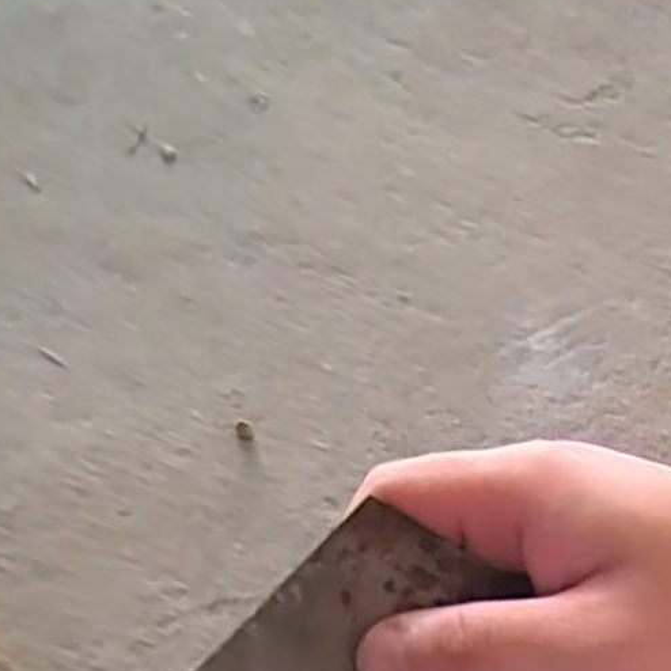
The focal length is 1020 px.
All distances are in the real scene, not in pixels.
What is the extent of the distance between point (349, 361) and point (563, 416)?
0.196 metres

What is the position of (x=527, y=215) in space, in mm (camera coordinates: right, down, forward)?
(199, -124, 1056)

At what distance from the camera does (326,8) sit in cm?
128.3

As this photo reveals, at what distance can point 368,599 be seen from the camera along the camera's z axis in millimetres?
259

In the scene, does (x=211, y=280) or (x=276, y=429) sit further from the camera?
(x=211, y=280)

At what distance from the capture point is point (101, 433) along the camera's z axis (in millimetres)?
870

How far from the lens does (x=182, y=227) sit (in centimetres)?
103.7

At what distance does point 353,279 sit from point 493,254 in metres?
0.145

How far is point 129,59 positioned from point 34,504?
23.46 inches

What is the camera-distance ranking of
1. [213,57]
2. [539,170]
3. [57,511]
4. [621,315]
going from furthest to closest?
[213,57]
[539,170]
[621,315]
[57,511]

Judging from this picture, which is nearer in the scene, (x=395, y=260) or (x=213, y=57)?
(x=395, y=260)

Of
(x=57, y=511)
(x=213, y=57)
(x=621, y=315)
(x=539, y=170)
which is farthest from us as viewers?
(x=213, y=57)

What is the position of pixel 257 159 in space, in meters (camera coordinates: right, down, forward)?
(-0.080, -0.183, 1.109)

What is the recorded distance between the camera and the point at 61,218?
41.25 inches

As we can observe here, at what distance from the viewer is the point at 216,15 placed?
1271 millimetres

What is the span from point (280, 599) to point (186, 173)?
878mm

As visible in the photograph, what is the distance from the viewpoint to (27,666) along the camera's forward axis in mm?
737

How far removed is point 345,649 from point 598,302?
29.76 inches

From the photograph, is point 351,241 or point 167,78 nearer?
point 351,241

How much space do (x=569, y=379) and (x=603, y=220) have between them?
219mm

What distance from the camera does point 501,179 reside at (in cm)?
109.1

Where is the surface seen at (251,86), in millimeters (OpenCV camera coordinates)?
(-91, -279, 1193)

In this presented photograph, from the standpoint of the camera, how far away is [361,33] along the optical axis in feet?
4.102
